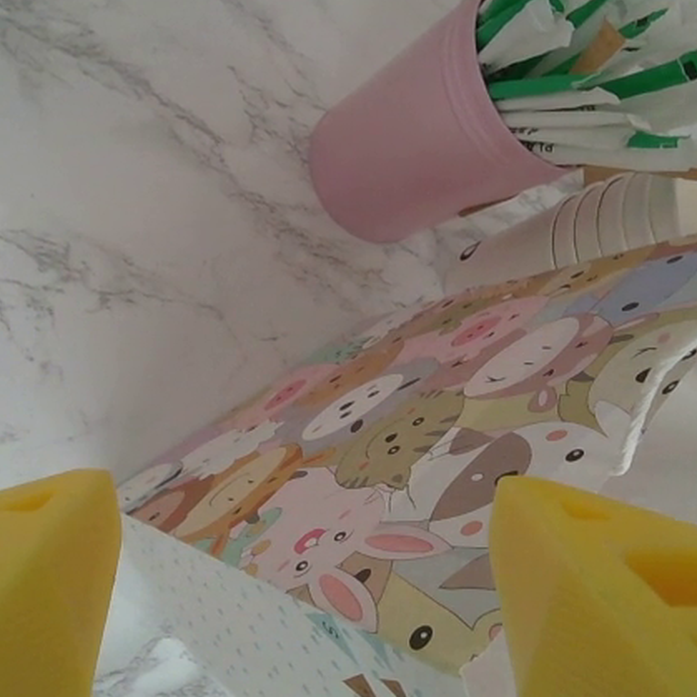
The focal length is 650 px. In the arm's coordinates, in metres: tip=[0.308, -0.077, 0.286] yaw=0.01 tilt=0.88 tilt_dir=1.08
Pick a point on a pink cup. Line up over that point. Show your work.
Pink cup: pixel (415, 150)
Where the gripper would land: (36, 466)
Gap right in the image ≈ 0.168 m
Gap up in the image ≈ 0.174 m
Image right, in the arm's axes = (cos(yaw), sin(yaw)) = (cos(0.01), sin(0.01)) = (1.000, 0.010)
Image up, in the arm's axes = (-sin(yaw), cos(yaw)) = (-0.010, 1.000)
Move = gap right * image right + gap up * image up = 0.168 * (1.000, 0.010) + 0.174 * (-0.010, 1.000) = (0.166, 0.176) m
Goal = tip + move = (0.308, -0.077) + (0.166, 0.176) = (0.474, 0.099) m
Length of the move = sqrt(0.166^2 + 0.176^2) = 0.242 m
Lined up before the move (within 0.02 m)? 0.242 >= 0.02, so no
